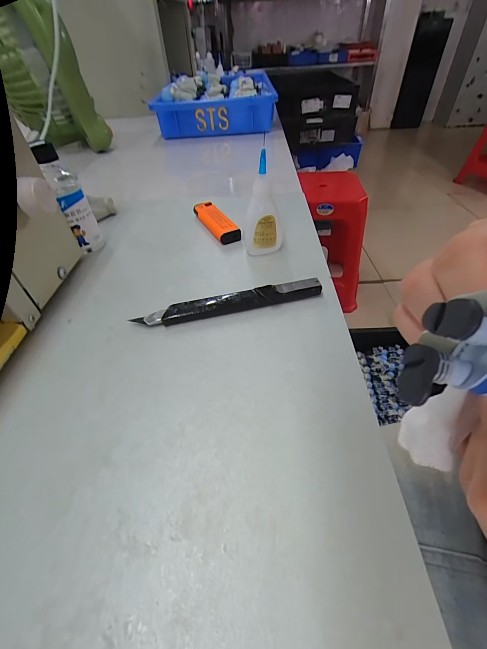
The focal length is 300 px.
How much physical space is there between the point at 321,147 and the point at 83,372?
5.001 ft

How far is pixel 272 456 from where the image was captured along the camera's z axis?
151 mm

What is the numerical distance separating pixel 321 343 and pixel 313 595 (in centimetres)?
13.0

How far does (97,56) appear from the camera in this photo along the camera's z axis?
25.39 inches

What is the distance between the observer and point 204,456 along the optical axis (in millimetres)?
152

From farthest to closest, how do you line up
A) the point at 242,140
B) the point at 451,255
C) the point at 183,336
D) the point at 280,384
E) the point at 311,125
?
1. the point at 311,125
2. the point at 242,140
3. the point at 183,336
4. the point at 280,384
5. the point at 451,255

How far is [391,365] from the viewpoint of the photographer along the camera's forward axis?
0.996 m

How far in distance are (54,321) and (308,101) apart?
1.402m

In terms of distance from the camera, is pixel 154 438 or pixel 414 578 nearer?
pixel 414 578

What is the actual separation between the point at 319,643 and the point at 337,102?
1.616m

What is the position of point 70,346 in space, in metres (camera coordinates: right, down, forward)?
(-0.124, 0.016, 0.212)

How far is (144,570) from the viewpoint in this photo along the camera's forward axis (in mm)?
121

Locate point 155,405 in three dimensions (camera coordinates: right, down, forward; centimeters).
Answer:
(-5.1, 4.8, 17.4)

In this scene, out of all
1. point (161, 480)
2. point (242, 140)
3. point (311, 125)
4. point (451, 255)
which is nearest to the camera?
point (451, 255)

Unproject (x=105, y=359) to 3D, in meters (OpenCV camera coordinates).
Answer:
(-0.094, 0.024, 0.202)

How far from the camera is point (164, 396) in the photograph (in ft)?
0.582

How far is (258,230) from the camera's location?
26.2 centimetres

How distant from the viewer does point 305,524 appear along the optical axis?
0.130 m

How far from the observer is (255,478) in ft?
0.471

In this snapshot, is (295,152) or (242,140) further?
(295,152)

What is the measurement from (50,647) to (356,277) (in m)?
1.304

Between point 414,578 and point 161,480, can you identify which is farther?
point 161,480
